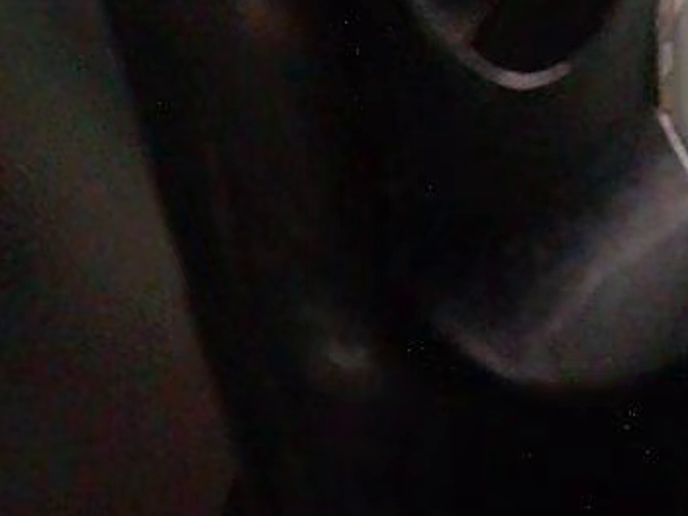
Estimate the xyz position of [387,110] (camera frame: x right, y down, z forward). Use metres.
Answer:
(0.003, -0.009, 0.049)

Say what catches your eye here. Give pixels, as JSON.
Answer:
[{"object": "dark looped grip", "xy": [541, 181]}]

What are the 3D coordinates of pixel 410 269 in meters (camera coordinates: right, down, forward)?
(0.004, 0.001, 0.052)

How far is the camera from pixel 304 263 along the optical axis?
0.05m

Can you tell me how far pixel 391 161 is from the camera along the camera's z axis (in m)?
0.05

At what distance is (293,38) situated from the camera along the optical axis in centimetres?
4.7

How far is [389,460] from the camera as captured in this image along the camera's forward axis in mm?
55

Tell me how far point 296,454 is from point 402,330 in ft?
0.04

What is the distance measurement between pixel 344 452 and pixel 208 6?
0.03 m

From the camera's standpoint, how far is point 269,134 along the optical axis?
0.05 meters

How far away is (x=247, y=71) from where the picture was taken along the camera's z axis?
4.9 cm

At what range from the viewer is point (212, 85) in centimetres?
5.0

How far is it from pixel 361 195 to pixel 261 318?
1.2cm

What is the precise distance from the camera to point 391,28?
0.05 meters
